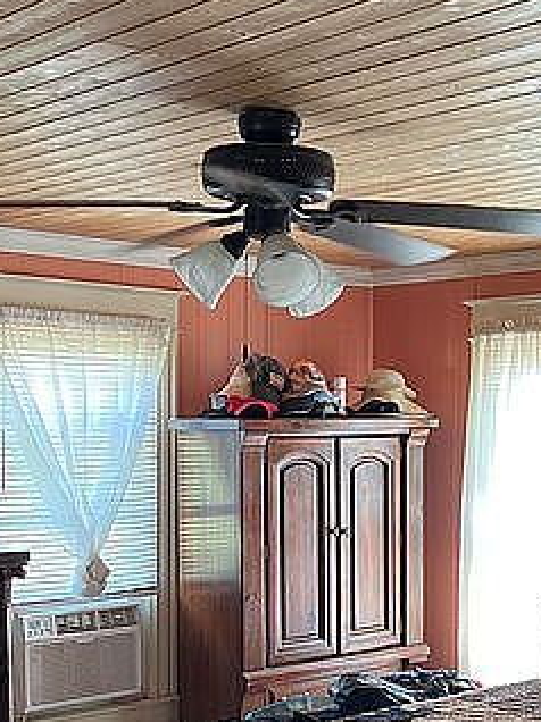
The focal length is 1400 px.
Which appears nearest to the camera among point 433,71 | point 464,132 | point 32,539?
point 433,71

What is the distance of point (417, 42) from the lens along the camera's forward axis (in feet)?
9.44

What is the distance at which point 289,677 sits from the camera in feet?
18.1

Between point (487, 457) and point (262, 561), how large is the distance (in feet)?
3.85

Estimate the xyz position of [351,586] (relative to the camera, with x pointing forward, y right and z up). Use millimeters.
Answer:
(5812, 337, -948)

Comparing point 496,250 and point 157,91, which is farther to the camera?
point 496,250

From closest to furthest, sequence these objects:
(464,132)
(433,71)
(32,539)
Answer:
(433,71) < (464,132) < (32,539)

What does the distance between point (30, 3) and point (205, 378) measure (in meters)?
3.48

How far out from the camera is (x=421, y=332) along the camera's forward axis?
6416 millimetres

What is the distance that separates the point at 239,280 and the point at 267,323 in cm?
24

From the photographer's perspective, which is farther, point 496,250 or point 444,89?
point 496,250

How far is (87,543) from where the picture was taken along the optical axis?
5.64 metres

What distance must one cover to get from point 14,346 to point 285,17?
2.99 metres

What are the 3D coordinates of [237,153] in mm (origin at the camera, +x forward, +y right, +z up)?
(3279, -73, 473)

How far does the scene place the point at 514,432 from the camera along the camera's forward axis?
5.92 meters

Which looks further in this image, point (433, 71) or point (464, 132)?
point (464, 132)

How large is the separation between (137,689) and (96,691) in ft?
0.65

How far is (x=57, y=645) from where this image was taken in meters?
5.56

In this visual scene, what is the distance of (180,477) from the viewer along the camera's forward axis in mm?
5895

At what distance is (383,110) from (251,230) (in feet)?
1.46

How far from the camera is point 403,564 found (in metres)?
6.03

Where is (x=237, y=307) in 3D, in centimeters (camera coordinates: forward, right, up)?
(614, -14, 23)

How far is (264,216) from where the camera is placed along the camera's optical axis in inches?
132
